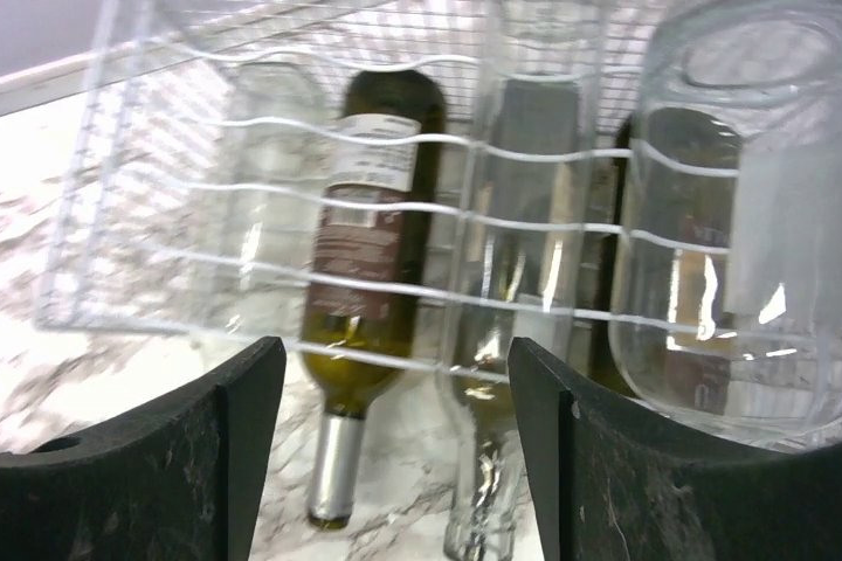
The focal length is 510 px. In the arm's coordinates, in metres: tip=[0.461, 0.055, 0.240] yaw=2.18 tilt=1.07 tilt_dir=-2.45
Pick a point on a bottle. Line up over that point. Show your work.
Bottle: at (371, 246)
Going straight down, the gripper lands at: (456, 368)
Offset right in the picture ≈ -0.043 m
Offset up in the picture ≈ 0.069 m
Picture right, in the arm's axes = (cos(yaw), sin(yaw)) = (cos(2.18), sin(2.18)) = (-0.572, 0.820)
Picture up, in the arm's axes = (-sin(yaw), cos(yaw)) = (-0.820, -0.572)
Move = offset right × picture right + offset up × picture up = -0.043 × (-0.572, 0.820) + 0.069 × (-0.820, -0.572) = (-0.032, -0.075) m
Target = tip + move = (0.461, 0.055) + (-0.032, -0.075) = (0.429, -0.020) m
Length of the move = √((-0.032)² + (-0.075)²) = 0.082 m
Already lined up (within 0.02 m)? 0.082 ≥ 0.02, so no
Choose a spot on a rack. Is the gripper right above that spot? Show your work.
Rack: at (130, 269)
Going straight down, the gripper lands at: (456, 368)
Offset right in the picture ≈ -0.264 m
Offset up in the picture ≈ 0.082 m
Picture right, in the arm's axes = (cos(yaw), sin(yaw)) = (cos(2.18), sin(2.18)) = (-0.572, 0.820)
Picture up, in the arm's axes = (-sin(yaw), cos(yaw)) = (-0.820, -0.572)
Move = offset right × picture right + offset up × picture up = -0.264 × (-0.572, 0.820) + 0.082 × (-0.820, -0.572) = (0.084, -0.263) m
Target = tip + move = (0.461, 0.055) + (0.084, -0.263) = (0.545, -0.208) m
Length of the move = √(0.084² + (-0.263)²) = 0.276 m
Lined up (within 0.02 m)? 0.276 ≥ 0.02, so no
